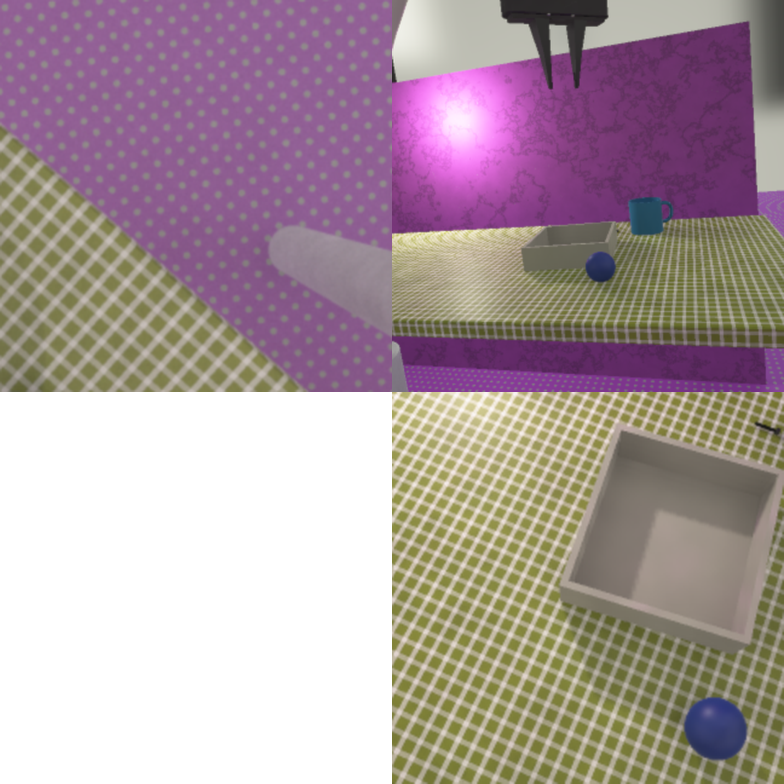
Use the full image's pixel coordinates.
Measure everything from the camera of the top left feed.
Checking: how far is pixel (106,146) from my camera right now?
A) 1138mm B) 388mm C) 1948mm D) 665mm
A) 1138mm

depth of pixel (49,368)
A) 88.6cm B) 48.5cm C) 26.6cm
B) 48.5cm

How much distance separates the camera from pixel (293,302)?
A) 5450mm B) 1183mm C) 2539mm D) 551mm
B) 1183mm

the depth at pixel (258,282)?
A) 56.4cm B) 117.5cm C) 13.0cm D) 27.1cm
B) 117.5cm

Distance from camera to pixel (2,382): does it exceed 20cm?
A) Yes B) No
A) Yes

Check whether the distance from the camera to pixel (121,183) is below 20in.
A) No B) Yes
A) No

